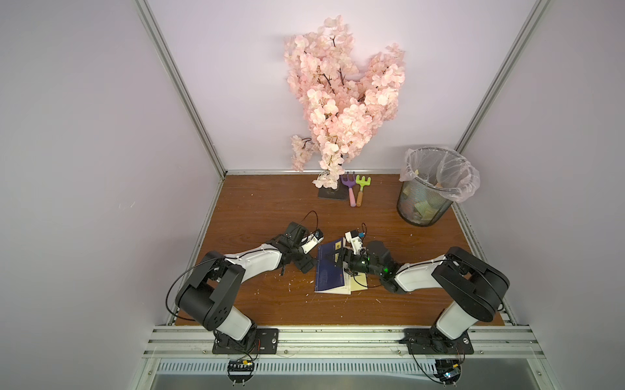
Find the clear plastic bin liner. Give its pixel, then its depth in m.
(444, 171), 0.957 m
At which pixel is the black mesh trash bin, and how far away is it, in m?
(433, 179), 1.033 m
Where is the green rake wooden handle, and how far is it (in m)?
(362, 182), 1.184 m
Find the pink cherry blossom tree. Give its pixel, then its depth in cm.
(338, 111), 67.4 cm
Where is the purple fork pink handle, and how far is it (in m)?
(349, 183), 1.184 m
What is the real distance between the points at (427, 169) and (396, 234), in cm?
31.0
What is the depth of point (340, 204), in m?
1.10
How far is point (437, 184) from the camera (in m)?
1.03
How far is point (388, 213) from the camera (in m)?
1.07
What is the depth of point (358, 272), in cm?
77.9
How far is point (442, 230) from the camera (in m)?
1.01
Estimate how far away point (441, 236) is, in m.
1.00
